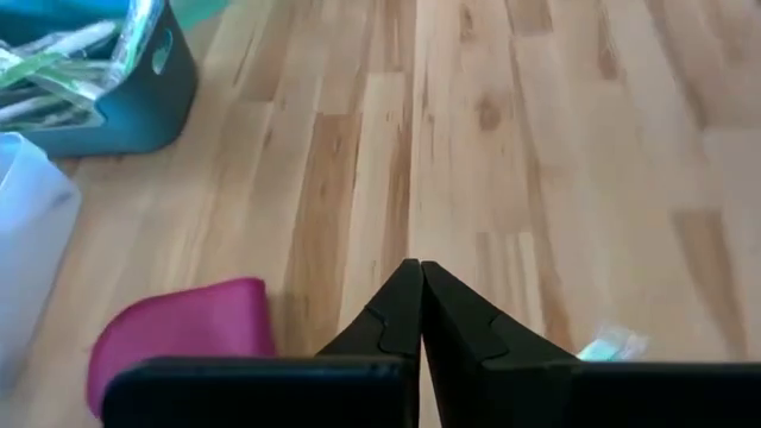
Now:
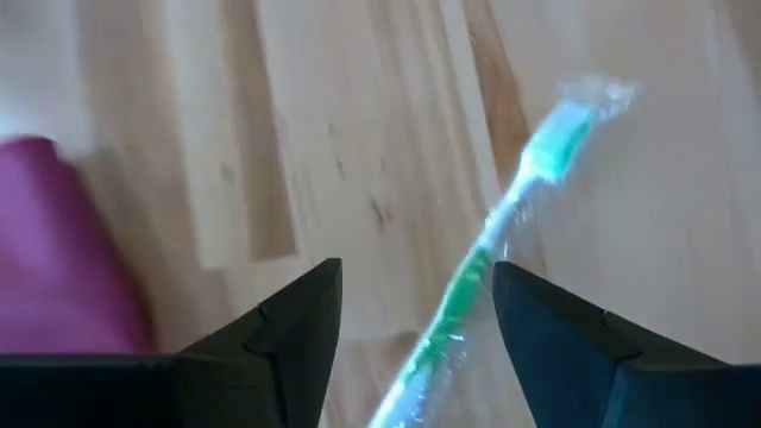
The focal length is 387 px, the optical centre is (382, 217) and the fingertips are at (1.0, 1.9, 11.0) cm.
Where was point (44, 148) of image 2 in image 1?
[260, 283]
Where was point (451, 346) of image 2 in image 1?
out of view
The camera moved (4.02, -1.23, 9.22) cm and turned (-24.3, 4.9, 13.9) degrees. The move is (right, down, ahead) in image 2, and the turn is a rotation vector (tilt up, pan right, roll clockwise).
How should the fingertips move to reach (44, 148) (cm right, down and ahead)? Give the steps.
In image 1: (260, 283)
Lens distortion: small
With the camera's turn undone = (260, 283) rotated by (24.3, -4.9, -13.9) degrees = (222, 150)
Shift in x = 222 - 44 = 178 px
Pixels from centre = 222 - 382 = -160 px
Depth = (focal length · move right - pixels from centre · move ahead) / shift = (387 · 4.02 - (-160) · 9.22) / 178 = (1555.74 - (-1475.2)) / 178 = 3030.94 / 178 = 17.0 cm
Right of the camera ≈ -15.1 cm
Down from the camera ≈ -3.1 cm
From the fingertips = (right, down, depth) - fingertips = (-15.1, -3.1, 17.0) - (1.0, 1.9, 11.0) = (-16.1, -5.0, 6.0) cm
Would closing now pinch that exact spot? no
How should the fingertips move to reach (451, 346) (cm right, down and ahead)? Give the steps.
In image 1: out of view, so can't triangulate
Estimated depth ≈ 15.6 cm
Right of the camera = (x - centre x) · depth / focal length = (451 - 382) · 15.6 / 387 = 2.8 cm
Down from the camera = (y - centre y) · depth / focal length = (346 - 217) · 15.6 / 387 = 5.2 cm
From the fingertips = (right, down, depth) - fingertips = (2.8, 5.2, 15.6) - (1.0, 1.9, 11.0) = (1.8, 3.3, 4.6) cm
Would closing now pinch that exact spot? no
